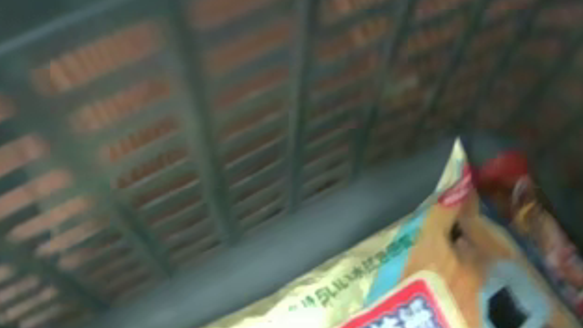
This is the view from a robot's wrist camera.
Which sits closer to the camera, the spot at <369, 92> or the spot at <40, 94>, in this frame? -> It's the spot at <40, 94>.
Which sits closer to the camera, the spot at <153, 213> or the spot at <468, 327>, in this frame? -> It's the spot at <153, 213>.
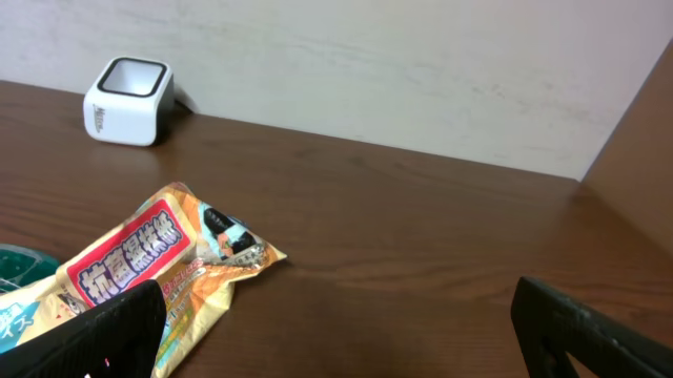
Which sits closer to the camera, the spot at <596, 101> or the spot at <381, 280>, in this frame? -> It's the spot at <381, 280>.
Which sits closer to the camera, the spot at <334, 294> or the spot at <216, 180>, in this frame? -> It's the spot at <334, 294>.
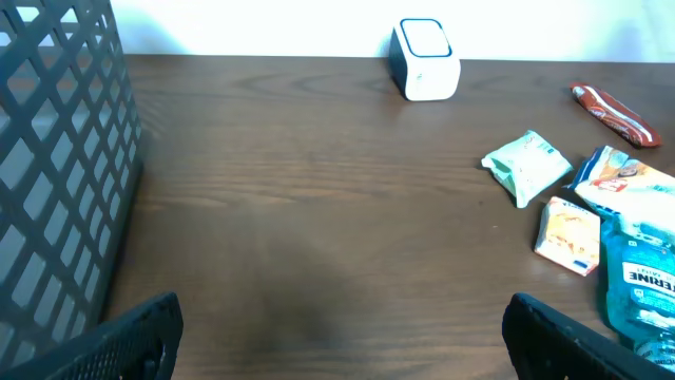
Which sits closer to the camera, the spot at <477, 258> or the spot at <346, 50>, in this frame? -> It's the spot at <477, 258>.
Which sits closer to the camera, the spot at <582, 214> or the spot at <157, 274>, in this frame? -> It's the spot at <157, 274>.
